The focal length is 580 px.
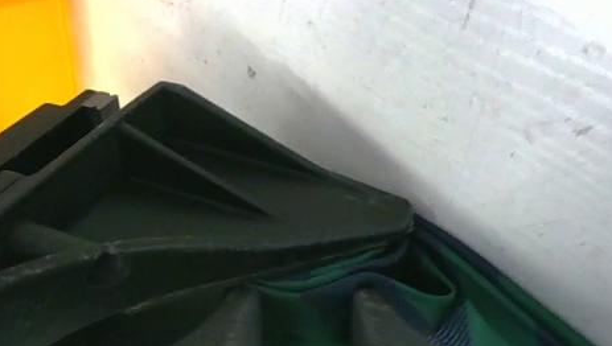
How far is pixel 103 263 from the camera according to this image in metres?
0.118

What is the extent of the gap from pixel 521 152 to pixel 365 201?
0.142ft

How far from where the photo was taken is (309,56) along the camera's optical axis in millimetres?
176

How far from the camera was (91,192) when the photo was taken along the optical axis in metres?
0.142

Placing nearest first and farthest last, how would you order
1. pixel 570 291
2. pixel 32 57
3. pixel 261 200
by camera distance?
pixel 570 291, pixel 261 200, pixel 32 57

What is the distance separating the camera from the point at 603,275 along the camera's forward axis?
12.1cm

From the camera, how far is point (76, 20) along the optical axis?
1.067ft

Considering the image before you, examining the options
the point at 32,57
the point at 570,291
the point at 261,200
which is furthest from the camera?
the point at 32,57

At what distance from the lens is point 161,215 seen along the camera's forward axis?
0.469 feet

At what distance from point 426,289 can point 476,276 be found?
0.016 m

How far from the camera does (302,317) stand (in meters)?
0.141

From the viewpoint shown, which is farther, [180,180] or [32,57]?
[32,57]

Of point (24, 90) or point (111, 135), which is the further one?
point (24, 90)

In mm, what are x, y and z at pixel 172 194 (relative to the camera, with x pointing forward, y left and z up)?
(150, 35, -6)

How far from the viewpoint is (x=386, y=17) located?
14.7 cm

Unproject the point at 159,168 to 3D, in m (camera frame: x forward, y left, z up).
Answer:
(0.150, 0.038, 0.001)

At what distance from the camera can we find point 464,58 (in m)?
0.132

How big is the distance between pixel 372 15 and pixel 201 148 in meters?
0.060

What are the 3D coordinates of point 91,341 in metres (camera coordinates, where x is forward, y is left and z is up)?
(0.160, 0.061, -0.048)

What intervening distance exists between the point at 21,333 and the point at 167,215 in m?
0.044

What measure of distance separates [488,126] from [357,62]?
0.044m

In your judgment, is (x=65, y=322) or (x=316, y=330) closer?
(x=65, y=322)

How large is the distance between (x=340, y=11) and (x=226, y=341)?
98 mm
